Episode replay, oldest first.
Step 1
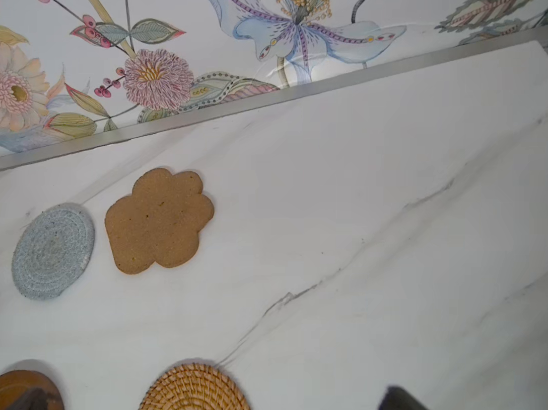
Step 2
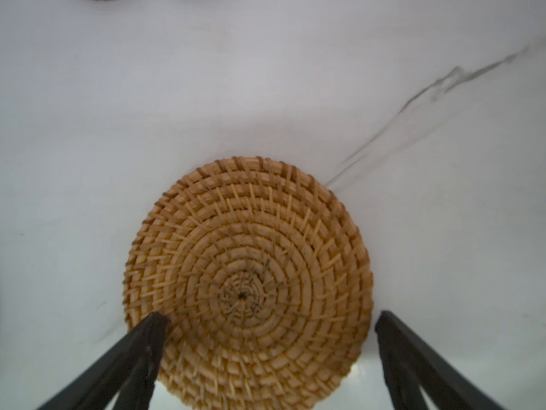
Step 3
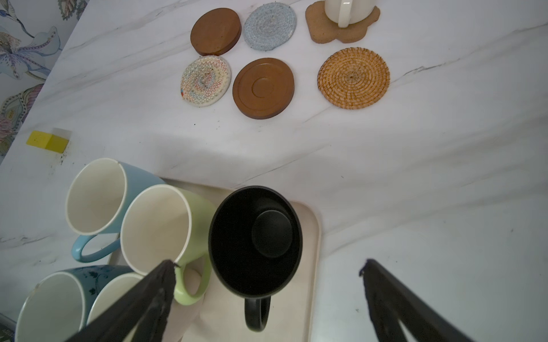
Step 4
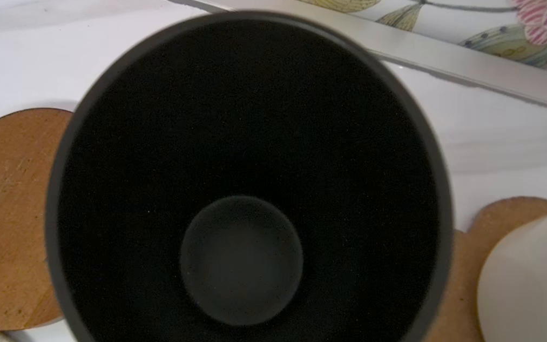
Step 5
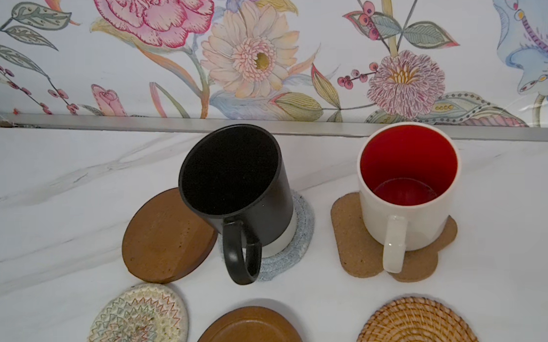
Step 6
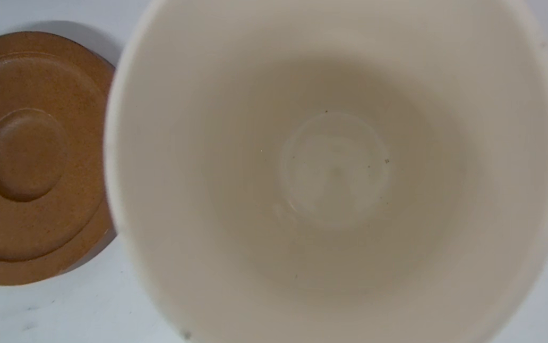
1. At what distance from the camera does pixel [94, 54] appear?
179 millimetres.
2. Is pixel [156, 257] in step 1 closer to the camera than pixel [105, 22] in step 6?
No.
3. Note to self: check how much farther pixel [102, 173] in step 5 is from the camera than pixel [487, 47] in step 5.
156 millimetres.
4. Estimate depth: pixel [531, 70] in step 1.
397 millimetres.
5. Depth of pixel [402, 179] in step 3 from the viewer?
257 millimetres.
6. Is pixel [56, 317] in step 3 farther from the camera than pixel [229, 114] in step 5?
No.
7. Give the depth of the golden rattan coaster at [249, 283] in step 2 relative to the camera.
96 millimetres.
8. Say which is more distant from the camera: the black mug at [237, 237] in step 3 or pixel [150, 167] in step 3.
Pixel [150, 167] in step 3.
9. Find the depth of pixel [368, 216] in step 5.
283 millimetres.
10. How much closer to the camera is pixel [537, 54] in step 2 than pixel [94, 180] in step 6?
80 millimetres.
